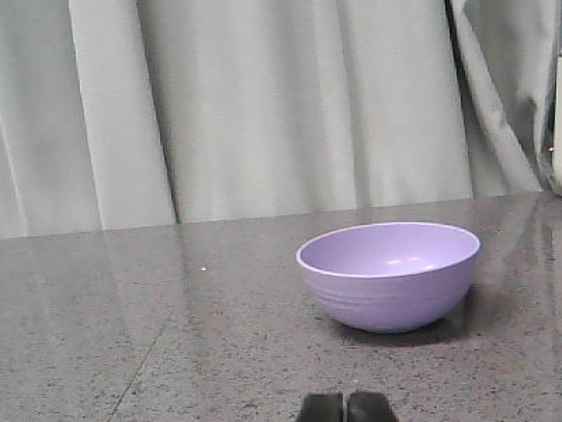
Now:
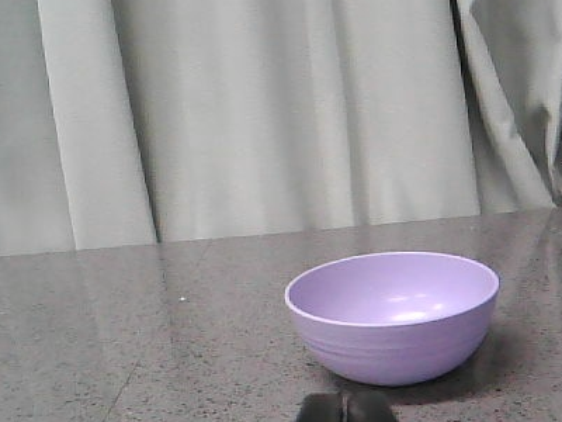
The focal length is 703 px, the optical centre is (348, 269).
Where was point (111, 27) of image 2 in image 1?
[136, 26]
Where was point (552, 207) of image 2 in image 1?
[539, 191]
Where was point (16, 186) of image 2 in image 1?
[47, 172]
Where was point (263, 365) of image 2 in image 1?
[277, 319]
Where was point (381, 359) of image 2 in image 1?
[379, 305]
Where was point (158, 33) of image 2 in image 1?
[177, 31]
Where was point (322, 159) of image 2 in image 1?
[327, 147]
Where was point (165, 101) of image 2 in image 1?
[183, 94]
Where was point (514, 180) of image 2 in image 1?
[504, 167]
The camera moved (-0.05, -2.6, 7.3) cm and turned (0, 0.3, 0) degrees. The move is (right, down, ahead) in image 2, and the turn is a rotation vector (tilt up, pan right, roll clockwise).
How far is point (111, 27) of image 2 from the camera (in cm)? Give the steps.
Same point in image 1: (136, 26)
Lens distortion: small
Without the rotation = (136, 26) rotated by (0, -0.3, 0) degrees = (132, 26)
Parallax in x = 132 - 111 = 21 px
Pixels from centre = 132 - 348 = -216 px
Depth = (focal length * move right - pixels from centre * move ahead) / parallax = (703 * (-0.05) - (-216) * 7.3) / 21 = (-35.15 - (-1576.8)) / 21 = 1541.65 / 21 = 73.4 cm
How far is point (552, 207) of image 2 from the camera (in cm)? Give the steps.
Same point in image 1: (539, 191)
Lens distortion: small
Without the rotation = (539, 191) rotated by (0, -0.3, 0) degrees = (535, 191)
Parallax in x = 535 - 552 = -17 px
Pixels from centre = 535 - 348 = 187 px
Depth = (focal length * move right - pixels from centre * move ahead) / parallax = (703 * (-0.05) - 187 * 7.3) / (-17) = (-35.15 - 1365.1) / (-17) = -1400.25 / (-17) = 82.4 cm
